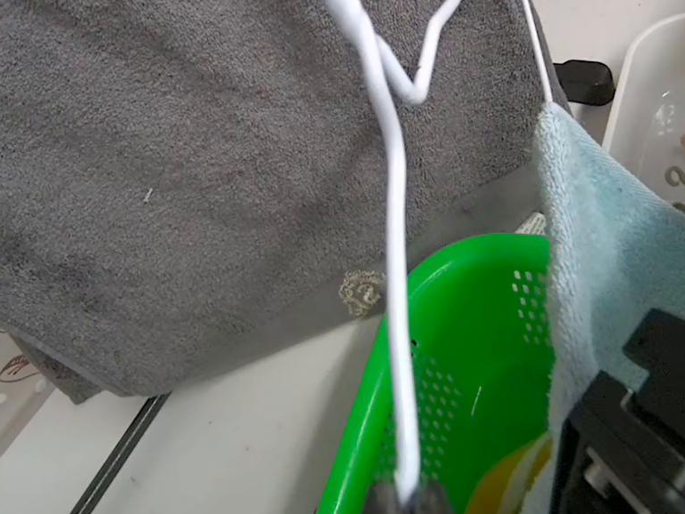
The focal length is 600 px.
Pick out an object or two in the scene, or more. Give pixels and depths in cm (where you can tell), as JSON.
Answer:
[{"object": "white hanger", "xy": [390, 160]}, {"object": "green basket", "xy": [365, 455], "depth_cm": 34.4}]

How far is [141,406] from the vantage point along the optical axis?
539 millimetres

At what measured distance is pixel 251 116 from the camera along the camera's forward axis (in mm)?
362

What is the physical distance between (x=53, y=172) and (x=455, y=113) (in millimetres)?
241

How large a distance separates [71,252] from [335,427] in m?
0.215

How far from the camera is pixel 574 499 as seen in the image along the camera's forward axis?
5.26 inches

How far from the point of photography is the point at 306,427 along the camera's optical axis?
478 millimetres

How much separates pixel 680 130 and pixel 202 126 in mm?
368

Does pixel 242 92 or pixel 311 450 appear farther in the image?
pixel 311 450

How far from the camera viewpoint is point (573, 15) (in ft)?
1.890

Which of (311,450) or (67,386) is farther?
(67,386)

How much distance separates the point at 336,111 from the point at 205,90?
3.07 inches

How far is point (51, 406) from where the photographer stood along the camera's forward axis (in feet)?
1.979

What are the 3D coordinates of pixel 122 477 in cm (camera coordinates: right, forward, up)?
(-17.1, 52.8, -15.9)

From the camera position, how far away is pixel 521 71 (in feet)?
1.183

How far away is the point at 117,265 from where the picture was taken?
1.327ft

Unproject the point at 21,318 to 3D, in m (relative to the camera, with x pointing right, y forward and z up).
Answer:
(-0.198, 0.408, -0.032)

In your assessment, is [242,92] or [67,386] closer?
[242,92]
